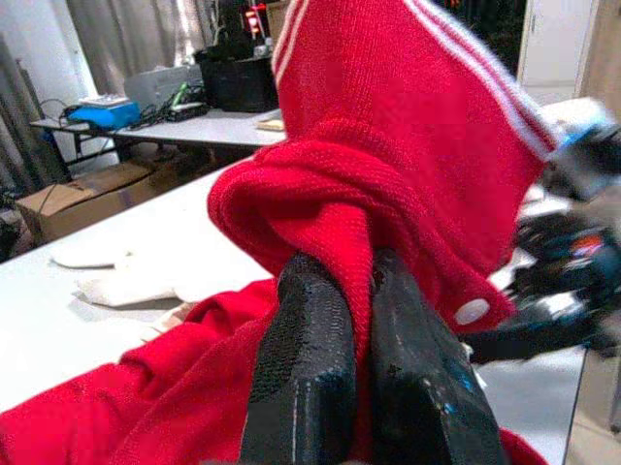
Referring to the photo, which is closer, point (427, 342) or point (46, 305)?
point (427, 342)

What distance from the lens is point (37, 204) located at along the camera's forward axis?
1157 millimetres

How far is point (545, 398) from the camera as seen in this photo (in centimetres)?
29.0

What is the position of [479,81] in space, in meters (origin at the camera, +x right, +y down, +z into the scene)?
(0.048, -0.044, 0.111)

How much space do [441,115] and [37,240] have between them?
142.6cm

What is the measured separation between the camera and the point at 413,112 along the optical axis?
98 mm

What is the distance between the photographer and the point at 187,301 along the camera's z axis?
37.4cm

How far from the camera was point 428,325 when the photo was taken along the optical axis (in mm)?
64

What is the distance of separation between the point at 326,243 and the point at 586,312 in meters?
0.175

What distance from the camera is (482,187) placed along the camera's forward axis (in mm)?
115

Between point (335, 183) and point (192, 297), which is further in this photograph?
point (192, 297)

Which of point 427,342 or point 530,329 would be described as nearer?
point 427,342

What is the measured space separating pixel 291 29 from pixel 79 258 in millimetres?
541

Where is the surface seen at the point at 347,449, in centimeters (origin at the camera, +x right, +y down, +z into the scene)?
(0.6, 3.4, 6.1)

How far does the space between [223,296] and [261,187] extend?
10.30 inches

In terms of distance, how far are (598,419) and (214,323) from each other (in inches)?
41.89

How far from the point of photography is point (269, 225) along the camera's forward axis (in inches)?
3.53

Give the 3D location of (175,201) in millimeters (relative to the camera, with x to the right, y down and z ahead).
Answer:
(-238, -58, 676)

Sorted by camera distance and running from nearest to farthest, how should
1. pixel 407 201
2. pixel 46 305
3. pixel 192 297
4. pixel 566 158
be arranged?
pixel 407 201 → pixel 566 158 → pixel 192 297 → pixel 46 305

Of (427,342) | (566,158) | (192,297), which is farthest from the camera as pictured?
(192,297)

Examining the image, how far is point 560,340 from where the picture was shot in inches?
7.32

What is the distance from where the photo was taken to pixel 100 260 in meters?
0.521

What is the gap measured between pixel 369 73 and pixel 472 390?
2.76 inches
